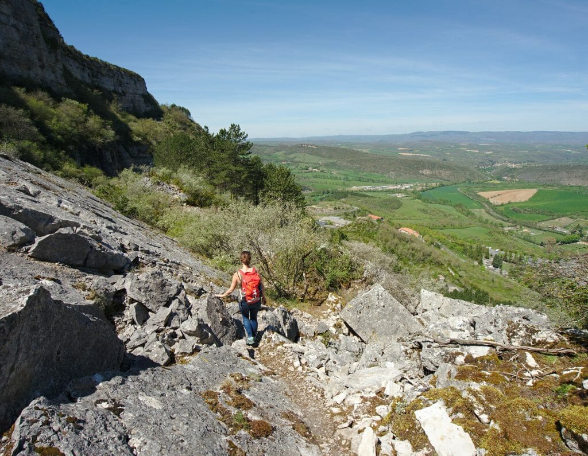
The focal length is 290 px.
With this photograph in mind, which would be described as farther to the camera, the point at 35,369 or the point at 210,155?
the point at 210,155

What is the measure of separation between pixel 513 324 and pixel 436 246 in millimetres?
76002

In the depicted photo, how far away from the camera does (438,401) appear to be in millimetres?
4992

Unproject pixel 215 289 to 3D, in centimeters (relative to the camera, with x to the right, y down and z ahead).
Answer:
(-287, 226, 1057)

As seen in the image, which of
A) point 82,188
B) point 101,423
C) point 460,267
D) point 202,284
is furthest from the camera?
point 460,267

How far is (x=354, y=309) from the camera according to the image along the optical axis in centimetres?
1148

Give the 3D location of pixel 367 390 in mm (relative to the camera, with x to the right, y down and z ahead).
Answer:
(1594, 3539, 6328)

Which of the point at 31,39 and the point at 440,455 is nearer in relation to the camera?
the point at 440,455

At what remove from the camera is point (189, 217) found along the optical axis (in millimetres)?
21141

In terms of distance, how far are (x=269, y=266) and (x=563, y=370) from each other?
498 inches

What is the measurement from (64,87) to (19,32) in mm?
8517

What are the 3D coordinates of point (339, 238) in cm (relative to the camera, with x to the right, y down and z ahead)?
(405, 97, 2577)

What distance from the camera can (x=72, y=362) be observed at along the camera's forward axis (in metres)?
4.20

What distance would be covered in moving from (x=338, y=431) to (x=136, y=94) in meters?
82.2

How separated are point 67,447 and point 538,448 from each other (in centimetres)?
575

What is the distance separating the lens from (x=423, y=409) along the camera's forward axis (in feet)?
16.2

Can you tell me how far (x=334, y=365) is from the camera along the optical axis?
8.06 metres

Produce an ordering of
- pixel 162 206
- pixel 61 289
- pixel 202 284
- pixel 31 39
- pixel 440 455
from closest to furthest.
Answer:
1. pixel 440 455
2. pixel 61 289
3. pixel 202 284
4. pixel 162 206
5. pixel 31 39

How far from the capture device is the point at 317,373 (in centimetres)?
731

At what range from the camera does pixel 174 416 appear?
4.16m

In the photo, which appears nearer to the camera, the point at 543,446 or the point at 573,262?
the point at 543,446

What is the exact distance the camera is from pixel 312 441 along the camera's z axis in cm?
492

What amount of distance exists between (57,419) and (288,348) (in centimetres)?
552
